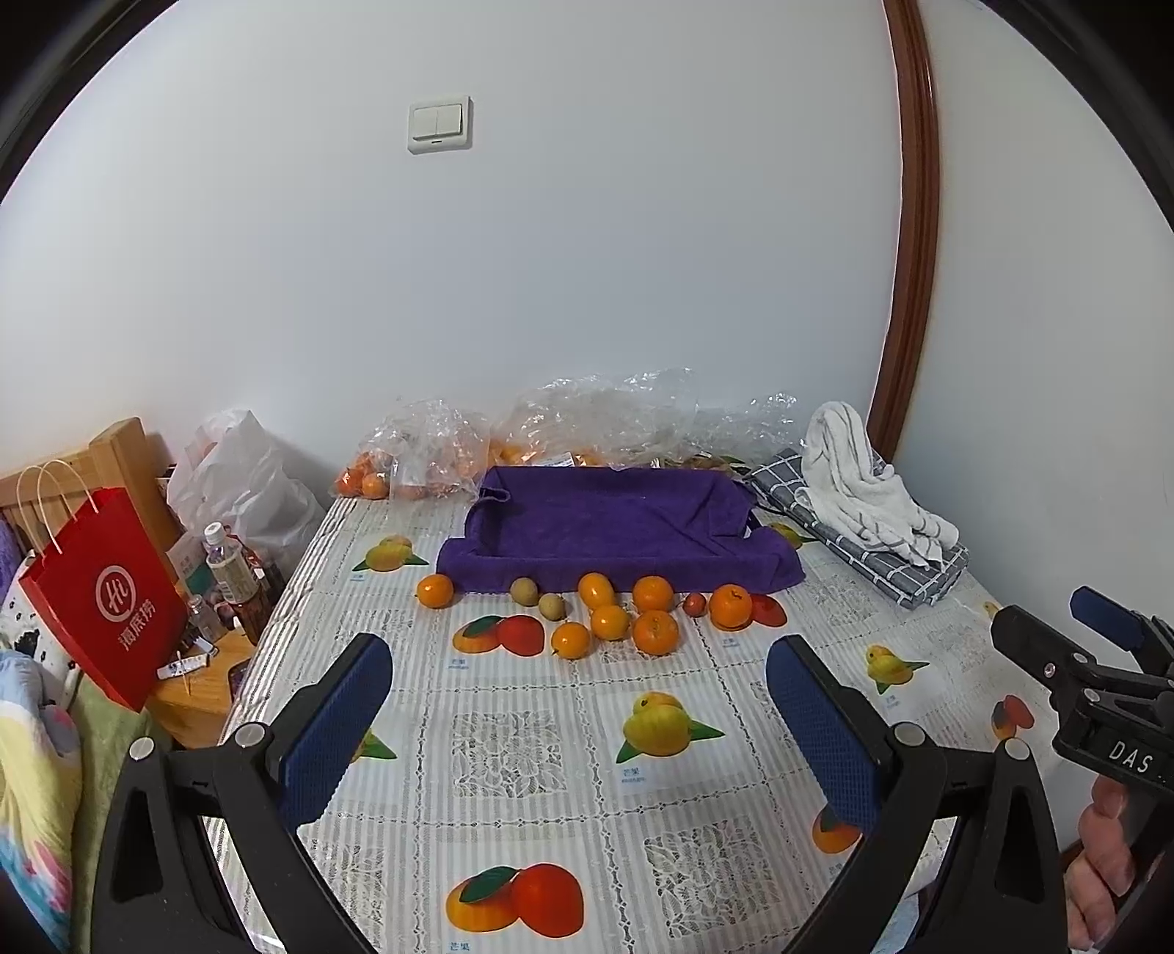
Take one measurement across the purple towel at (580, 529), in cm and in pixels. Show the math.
Actual size ≈ 35.1 cm
Edges: (465, 529), (773, 530)
Size in pixels = √((773 − 465)² + (530 − 529)²) = 308 px
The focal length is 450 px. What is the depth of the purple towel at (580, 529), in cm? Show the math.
Distance = focal length × actual size / size in pixels = 450 × 35.1 / 308 = 51.3 cm
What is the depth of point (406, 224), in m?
0.51
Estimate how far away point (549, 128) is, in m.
0.45
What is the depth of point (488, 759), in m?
0.28
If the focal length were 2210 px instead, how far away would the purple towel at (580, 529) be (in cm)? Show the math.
Distance = focal length × actual size / size in pixels = 2210 × 35.1 / 308 = 251.9 cm
